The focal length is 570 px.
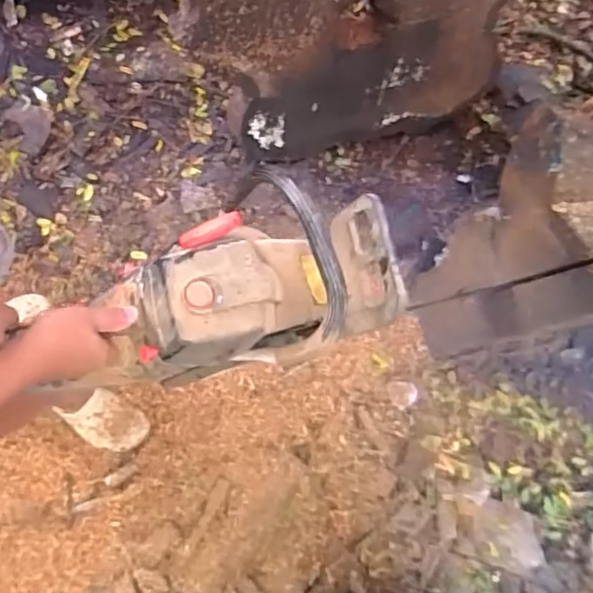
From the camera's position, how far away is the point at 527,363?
4.419 feet

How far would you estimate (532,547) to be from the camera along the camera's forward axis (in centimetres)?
125.4

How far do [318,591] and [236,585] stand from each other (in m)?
0.16

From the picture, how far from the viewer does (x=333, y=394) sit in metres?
1.27

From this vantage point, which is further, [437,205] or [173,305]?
[437,205]

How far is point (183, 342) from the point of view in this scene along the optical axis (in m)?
0.58

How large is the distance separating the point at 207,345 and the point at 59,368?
0.15m

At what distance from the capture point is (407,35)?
1.18m

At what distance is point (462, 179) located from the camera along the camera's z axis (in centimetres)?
140.6

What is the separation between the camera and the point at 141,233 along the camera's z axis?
1271 mm

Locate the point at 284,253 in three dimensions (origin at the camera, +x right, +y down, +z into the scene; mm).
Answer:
(-19, -58, 687)

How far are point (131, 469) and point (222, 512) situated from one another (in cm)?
19.2

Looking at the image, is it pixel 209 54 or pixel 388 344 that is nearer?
pixel 209 54

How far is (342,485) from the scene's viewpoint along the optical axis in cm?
123.7

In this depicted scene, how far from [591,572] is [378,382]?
0.51 meters

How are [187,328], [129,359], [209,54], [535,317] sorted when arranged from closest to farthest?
1. [187,328]
2. [129,359]
3. [535,317]
4. [209,54]

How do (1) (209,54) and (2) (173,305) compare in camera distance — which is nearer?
(2) (173,305)

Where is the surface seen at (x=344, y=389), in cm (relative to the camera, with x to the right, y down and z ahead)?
(9.0, 17.9, 126.8)

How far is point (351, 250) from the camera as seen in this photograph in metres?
0.71

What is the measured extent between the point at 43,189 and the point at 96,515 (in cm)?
70.2

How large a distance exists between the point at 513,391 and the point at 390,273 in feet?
2.52

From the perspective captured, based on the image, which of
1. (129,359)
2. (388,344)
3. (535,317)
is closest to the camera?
(129,359)

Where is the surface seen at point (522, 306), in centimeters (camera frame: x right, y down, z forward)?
(35.1, 0.3, 97.6)
